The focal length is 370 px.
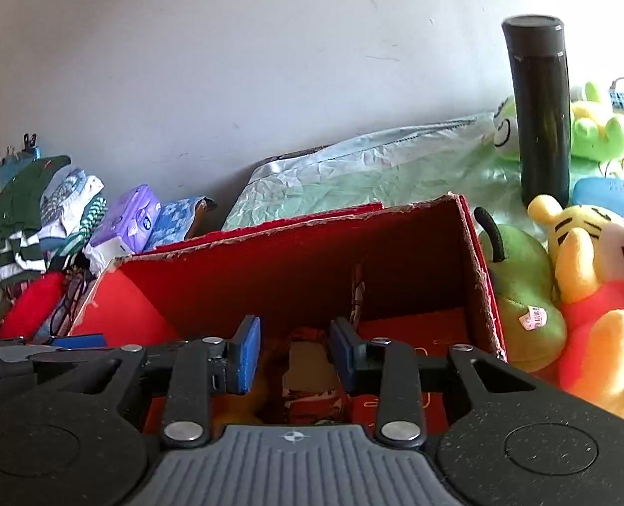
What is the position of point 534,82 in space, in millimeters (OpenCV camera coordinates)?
(206, -152, 267)

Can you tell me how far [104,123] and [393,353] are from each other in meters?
0.829

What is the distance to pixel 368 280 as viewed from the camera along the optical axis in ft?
0.913

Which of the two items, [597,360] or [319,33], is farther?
[319,33]

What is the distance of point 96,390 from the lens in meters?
0.070

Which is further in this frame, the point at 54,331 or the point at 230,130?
the point at 230,130

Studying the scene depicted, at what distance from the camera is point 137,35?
54.4 centimetres

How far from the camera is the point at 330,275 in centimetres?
28.3

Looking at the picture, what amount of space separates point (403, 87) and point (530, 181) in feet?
0.961

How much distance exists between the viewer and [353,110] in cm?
59.4

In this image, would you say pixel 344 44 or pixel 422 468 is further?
pixel 344 44

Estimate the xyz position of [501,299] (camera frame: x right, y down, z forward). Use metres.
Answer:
(0.120, 0.030, 0.212)

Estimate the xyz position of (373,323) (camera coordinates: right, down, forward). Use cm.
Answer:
(4.7, 5.5, 28.0)

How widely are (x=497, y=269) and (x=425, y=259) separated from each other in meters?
0.053

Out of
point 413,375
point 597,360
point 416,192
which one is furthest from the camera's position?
point 416,192

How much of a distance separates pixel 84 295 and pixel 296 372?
43.0 centimetres

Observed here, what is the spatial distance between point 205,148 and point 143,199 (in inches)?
6.42

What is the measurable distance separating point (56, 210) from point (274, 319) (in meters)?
0.537

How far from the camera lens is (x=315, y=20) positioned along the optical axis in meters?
0.495

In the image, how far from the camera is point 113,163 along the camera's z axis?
76.4 cm

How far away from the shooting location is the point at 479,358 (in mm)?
83

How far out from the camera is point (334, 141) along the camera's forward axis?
0.642 metres

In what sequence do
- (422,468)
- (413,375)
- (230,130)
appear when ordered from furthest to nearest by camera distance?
1. (230,130)
2. (413,375)
3. (422,468)
